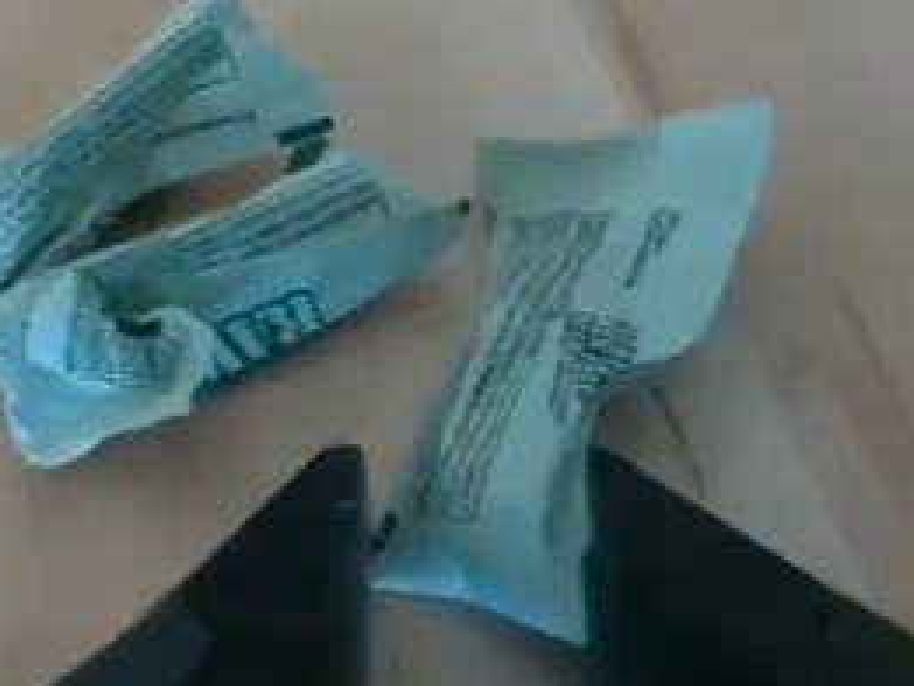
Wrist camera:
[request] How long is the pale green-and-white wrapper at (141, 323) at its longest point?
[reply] End to end, the pale green-and-white wrapper at (141, 323) spans about 48 mm.
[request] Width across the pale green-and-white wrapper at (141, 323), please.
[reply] The true width of the pale green-and-white wrapper at (141, 323) is 16 mm.
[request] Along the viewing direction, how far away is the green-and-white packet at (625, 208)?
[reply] The distance from the camera to the green-and-white packet at (625, 208) is 111 mm.
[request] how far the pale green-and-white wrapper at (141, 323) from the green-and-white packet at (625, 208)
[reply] The segment joining the pale green-and-white wrapper at (141, 323) and the green-and-white packet at (625, 208) has a length of 49 mm.
